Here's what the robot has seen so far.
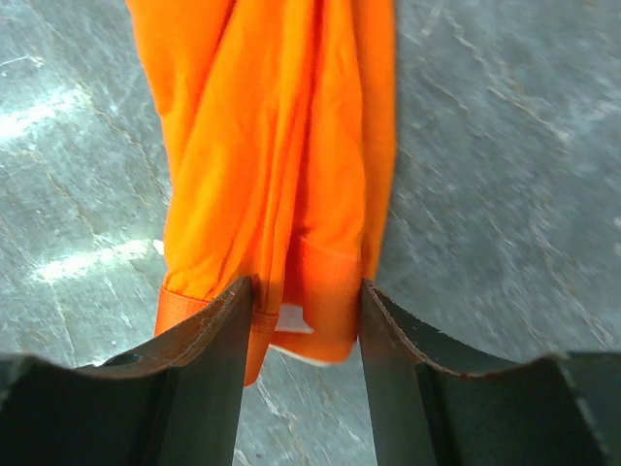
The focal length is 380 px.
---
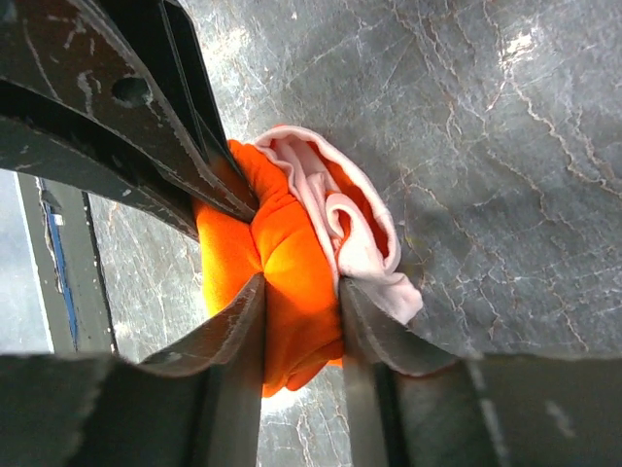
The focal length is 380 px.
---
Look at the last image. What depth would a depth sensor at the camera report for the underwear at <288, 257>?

136mm

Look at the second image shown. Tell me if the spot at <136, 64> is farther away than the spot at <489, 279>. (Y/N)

N

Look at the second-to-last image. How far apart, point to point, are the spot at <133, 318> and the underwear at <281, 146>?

135mm

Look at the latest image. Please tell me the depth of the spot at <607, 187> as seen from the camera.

108mm

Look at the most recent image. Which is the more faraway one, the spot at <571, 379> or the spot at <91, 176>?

the spot at <91, 176>

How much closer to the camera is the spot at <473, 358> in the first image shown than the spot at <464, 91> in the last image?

56mm

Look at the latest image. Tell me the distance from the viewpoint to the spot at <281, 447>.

202mm

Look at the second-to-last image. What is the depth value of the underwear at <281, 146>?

129mm

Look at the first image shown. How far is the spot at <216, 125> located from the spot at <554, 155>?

121mm

